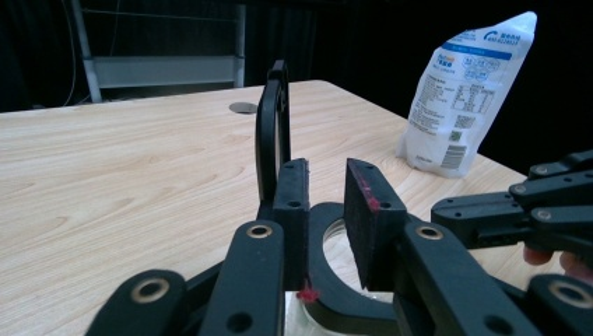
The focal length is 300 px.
Query: If this photo were rotated 90 degrees clockwise, would the white pouch end up nearer the top or bottom?
Result: Bottom
Query: If the image were displayed upside down on a monitor, which of the white pouch or the barcode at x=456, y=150 would a viewer see further down the screen?
Result: The white pouch
Query: If I push the white pouch from its left side, will it move toward the centre or away from the centre of the photo?
Result: Away from the centre
